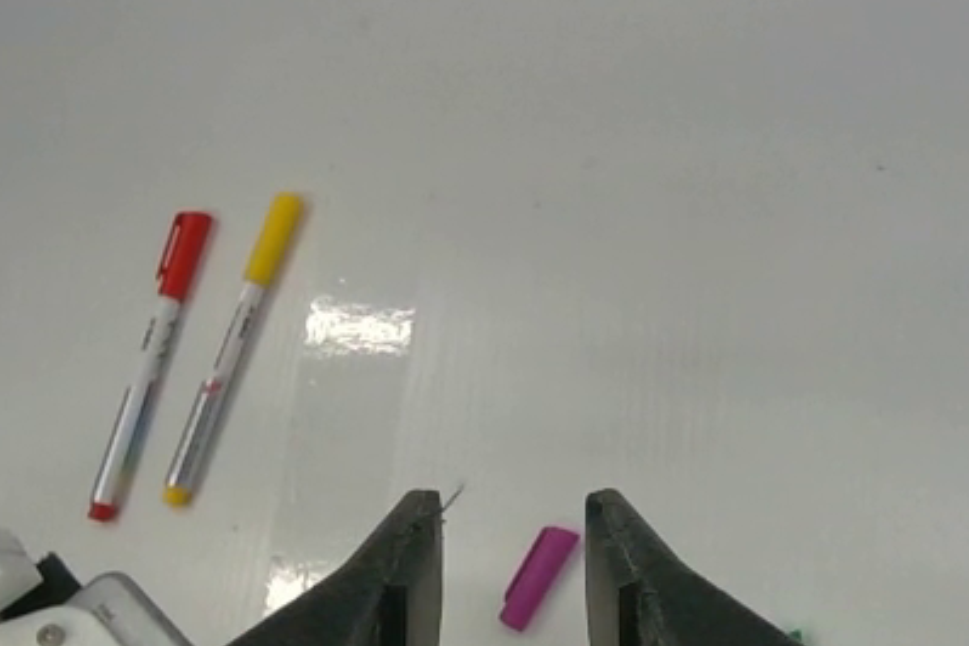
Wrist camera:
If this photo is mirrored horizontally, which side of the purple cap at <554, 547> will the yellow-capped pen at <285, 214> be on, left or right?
right
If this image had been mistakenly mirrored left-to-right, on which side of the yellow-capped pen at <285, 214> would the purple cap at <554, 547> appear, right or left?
left
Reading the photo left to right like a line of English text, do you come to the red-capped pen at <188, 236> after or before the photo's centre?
before
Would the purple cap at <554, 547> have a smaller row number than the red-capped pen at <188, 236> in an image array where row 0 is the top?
no
